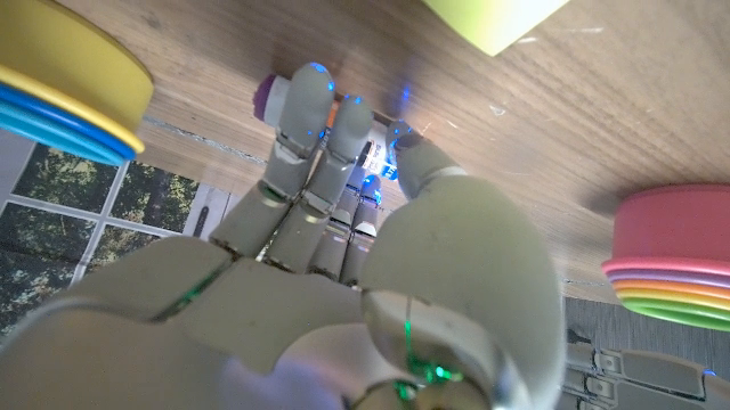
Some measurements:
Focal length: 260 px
### From the camera, how far is the glue stick at (270, 97)?
~0.125 m.

### From the camera, how far is point (118, 50)?
~0.146 m.

### From the camera, how far is point (264, 67)?
~0.135 m.

